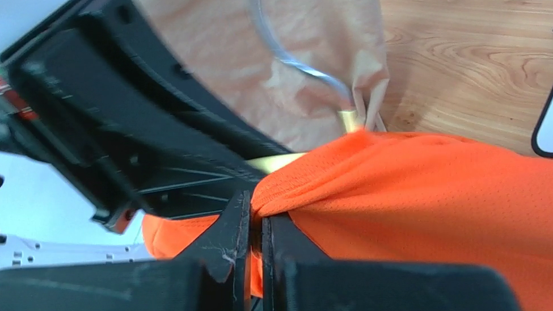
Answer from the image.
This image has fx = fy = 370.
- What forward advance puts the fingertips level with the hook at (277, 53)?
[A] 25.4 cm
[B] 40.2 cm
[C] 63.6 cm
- A
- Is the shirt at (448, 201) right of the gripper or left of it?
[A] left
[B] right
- B
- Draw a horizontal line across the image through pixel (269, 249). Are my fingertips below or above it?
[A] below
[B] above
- B
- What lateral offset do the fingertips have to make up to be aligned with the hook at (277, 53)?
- right: 1.8 cm
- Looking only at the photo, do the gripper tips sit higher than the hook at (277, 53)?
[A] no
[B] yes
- A
